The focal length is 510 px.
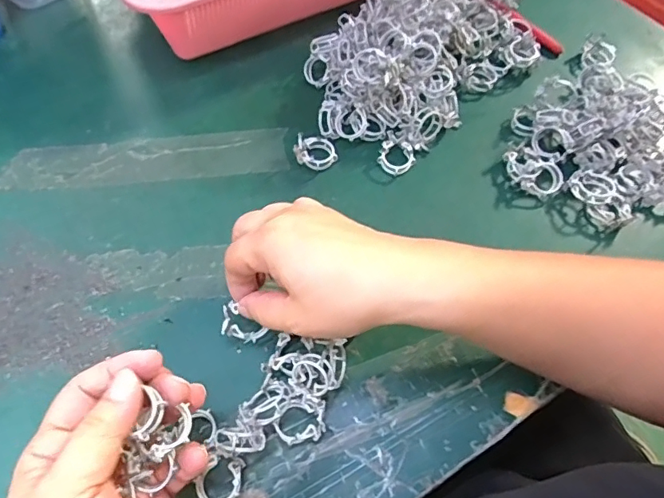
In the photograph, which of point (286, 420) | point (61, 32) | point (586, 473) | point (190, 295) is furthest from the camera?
point (61, 32)

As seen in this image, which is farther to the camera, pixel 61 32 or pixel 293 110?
pixel 61 32

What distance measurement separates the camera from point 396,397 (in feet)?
1.035

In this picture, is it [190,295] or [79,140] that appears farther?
[79,140]

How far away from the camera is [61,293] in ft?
1.111

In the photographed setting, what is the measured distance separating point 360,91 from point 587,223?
0.629ft

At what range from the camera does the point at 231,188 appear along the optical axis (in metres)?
0.385

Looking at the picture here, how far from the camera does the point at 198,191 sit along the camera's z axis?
0.382 m

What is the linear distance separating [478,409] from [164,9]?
35.6cm

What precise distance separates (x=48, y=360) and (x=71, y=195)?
0.426 feet

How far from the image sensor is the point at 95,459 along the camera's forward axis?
0.652 ft

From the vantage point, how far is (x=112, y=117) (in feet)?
1.361

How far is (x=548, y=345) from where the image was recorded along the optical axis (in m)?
0.264

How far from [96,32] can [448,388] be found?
0.443m

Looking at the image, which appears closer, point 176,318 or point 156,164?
point 176,318

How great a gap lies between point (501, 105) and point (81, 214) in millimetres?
346

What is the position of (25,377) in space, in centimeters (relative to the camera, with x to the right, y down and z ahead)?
(-19.6, 8.2, 31.1)

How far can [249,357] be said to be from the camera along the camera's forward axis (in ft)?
1.055

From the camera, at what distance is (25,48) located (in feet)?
1.483

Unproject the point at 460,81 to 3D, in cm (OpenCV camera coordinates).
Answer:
(10.5, -13.9, 43.1)

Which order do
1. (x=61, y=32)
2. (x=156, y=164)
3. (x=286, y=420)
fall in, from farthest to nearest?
(x=61, y=32) > (x=156, y=164) > (x=286, y=420)

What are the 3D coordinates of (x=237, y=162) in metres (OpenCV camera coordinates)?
(-0.075, -0.068, 0.397)

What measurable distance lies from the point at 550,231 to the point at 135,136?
1.075ft
